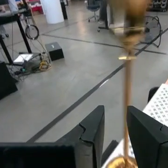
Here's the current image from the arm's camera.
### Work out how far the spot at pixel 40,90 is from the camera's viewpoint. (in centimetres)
About 222.8 centimetres.

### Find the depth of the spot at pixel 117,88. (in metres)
Maybe 1.962 metres.

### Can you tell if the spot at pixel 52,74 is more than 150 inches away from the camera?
no

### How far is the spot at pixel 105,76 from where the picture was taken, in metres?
Somewhere near 2.234 metres.

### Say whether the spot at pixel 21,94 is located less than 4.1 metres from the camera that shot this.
yes

